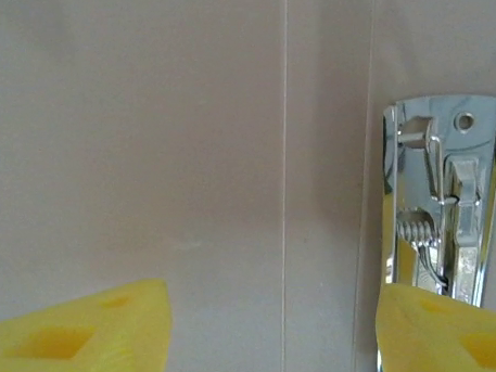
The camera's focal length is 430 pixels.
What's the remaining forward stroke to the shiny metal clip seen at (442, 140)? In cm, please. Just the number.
3.0
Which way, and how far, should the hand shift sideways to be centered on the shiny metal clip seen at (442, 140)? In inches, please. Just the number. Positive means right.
1.6
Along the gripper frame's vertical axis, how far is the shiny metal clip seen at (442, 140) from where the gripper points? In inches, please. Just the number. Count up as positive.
1.1
